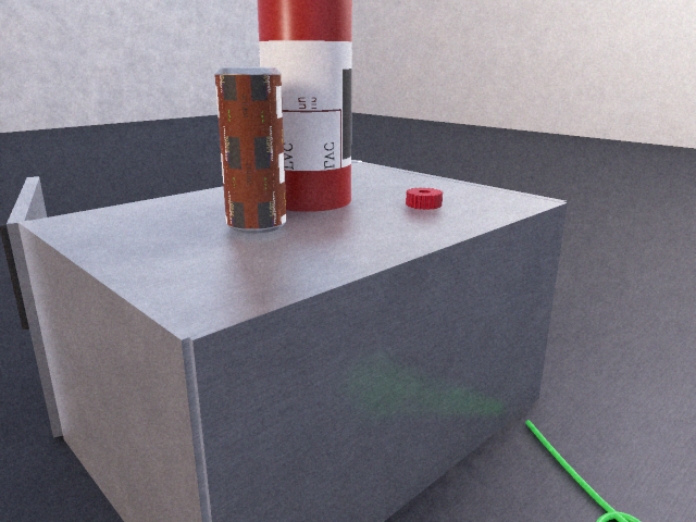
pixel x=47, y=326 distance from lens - 0.522 metres
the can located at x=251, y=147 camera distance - 0.450 metres
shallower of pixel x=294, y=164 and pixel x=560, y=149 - pixel x=294, y=164
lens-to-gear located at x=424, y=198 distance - 0.549 metres
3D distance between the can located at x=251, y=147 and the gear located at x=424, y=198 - 0.185 metres
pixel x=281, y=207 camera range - 0.482 metres
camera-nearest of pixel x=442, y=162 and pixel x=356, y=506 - pixel x=356, y=506
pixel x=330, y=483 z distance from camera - 0.420 metres
